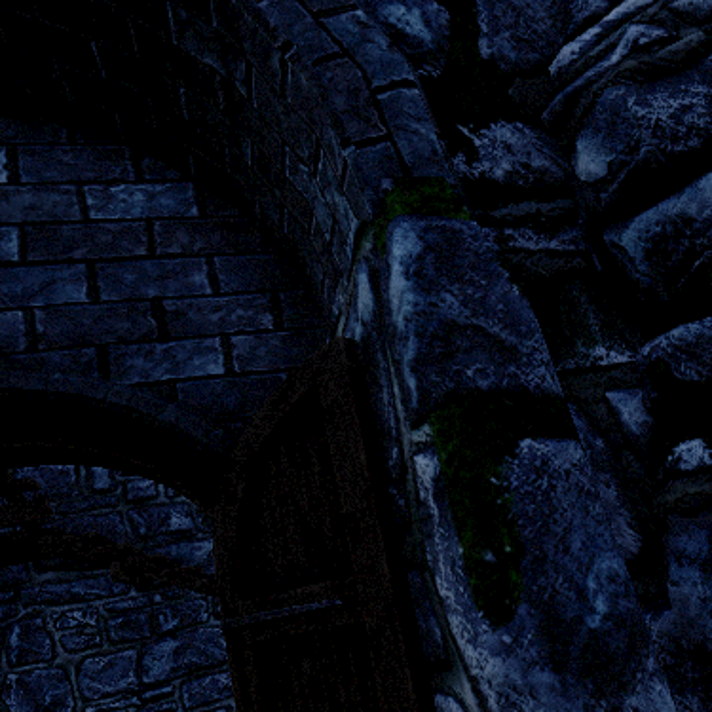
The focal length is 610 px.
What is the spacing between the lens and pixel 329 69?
1926 mm

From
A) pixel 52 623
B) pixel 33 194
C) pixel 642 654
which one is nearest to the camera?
pixel 642 654

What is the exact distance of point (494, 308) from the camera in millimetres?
1564

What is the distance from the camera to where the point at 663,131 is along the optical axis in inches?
70.6

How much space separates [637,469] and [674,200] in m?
0.81

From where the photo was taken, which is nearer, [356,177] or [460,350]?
[460,350]

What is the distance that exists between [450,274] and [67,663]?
8.81 meters

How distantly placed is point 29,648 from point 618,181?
920 centimetres

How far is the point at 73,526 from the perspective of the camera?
29.0 ft

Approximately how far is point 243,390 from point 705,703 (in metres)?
2.02

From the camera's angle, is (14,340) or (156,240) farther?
(156,240)

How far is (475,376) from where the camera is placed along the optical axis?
1481 mm

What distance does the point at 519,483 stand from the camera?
1.39m

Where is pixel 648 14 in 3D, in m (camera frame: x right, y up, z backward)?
(0.89, 1.00, -1.89)

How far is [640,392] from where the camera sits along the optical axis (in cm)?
177

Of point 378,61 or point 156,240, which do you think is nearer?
point 378,61

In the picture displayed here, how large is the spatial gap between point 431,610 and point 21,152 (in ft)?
8.40

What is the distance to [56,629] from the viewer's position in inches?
326

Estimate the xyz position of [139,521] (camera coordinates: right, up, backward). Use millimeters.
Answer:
(-3047, -2437, -8971)

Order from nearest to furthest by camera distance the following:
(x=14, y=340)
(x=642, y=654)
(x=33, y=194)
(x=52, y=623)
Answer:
(x=642, y=654)
(x=14, y=340)
(x=33, y=194)
(x=52, y=623)

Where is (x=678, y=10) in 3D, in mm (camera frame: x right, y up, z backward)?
(962, 999, -1852)

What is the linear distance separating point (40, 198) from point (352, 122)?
1609 mm

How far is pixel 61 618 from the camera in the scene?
329 inches
